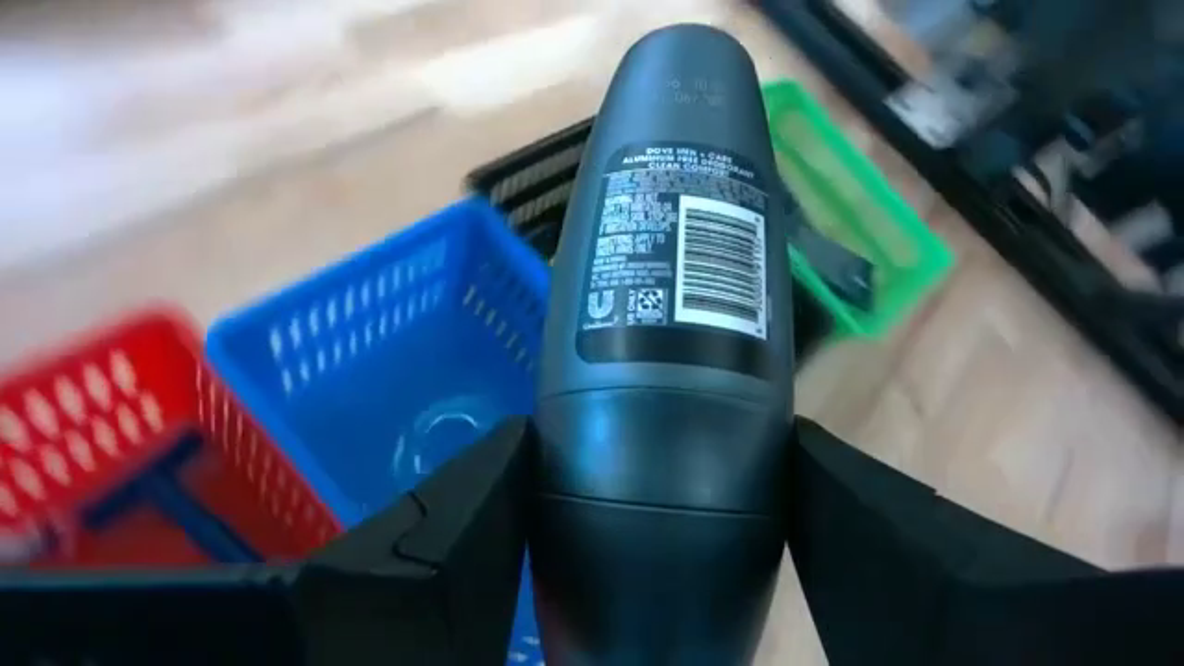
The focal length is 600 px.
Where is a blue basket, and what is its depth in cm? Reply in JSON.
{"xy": [376, 361], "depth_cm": 25.0}
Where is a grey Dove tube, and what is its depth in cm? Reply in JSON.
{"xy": [663, 406], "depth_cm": 8.5}
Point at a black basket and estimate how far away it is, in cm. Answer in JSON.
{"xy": [524, 182], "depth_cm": 27.5}
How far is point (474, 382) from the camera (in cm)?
26.6
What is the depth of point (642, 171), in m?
0.100
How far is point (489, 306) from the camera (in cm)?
26.0
